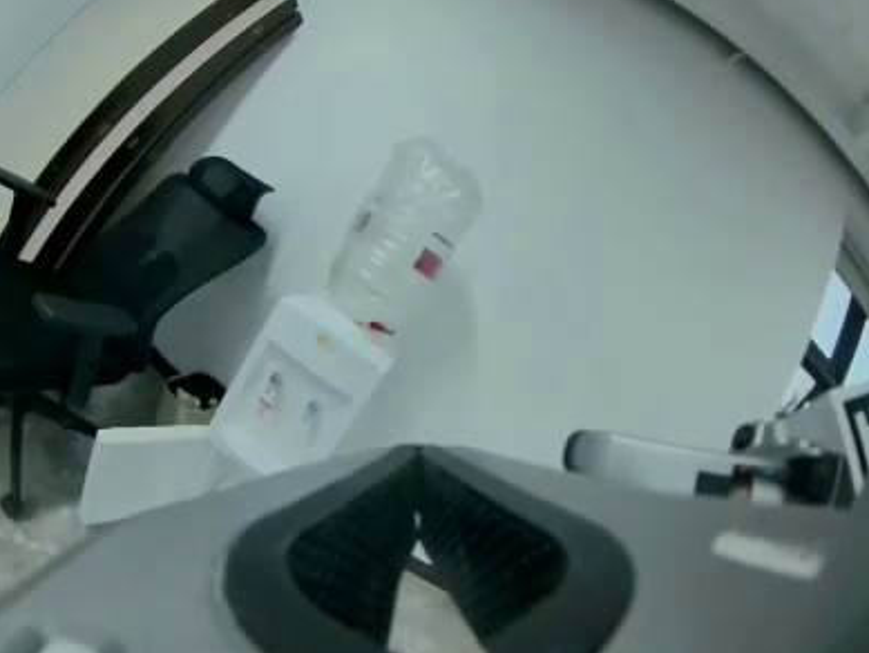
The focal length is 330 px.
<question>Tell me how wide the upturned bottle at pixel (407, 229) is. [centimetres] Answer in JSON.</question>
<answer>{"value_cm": 24.1}</answer>
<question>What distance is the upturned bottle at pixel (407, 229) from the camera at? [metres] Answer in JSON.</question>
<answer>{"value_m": 0.748}</answer>
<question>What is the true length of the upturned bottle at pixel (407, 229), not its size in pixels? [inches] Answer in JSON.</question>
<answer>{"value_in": 17.5}</answer>
